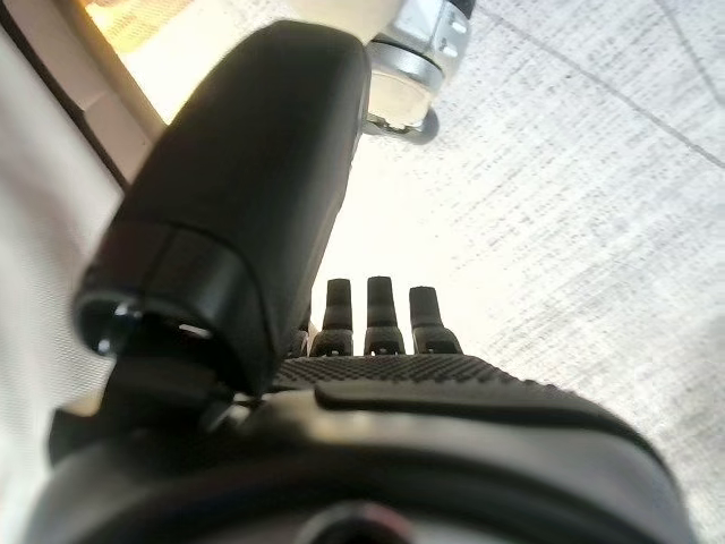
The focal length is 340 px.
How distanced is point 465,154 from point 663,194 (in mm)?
329

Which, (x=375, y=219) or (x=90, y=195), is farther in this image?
(x=375, y=219)

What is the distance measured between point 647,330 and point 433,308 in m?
0.713

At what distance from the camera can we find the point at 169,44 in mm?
715

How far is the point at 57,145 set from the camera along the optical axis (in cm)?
43.0

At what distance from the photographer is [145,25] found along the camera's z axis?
26.28 inches

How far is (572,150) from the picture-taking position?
22.89 inches

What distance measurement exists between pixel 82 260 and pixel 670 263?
2.945ft

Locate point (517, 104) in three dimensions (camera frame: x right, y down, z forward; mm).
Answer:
(313, -284, 586)

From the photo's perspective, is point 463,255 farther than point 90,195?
Yes

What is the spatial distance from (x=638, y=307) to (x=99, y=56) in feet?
3.311

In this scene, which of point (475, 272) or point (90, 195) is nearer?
point (90, 195)

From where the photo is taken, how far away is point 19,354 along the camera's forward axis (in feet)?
1.153

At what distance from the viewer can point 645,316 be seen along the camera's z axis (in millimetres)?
611

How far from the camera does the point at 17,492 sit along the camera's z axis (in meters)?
0.335

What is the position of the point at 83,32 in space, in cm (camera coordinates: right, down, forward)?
(-39.8, -37.8, 53.5)

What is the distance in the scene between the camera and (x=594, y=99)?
0.559m

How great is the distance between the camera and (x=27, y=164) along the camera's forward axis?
0.401 metres

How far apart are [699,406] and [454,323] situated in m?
0.479

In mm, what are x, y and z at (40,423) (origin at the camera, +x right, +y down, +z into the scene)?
(-301, 156, 346)

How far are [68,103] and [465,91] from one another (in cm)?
61.5
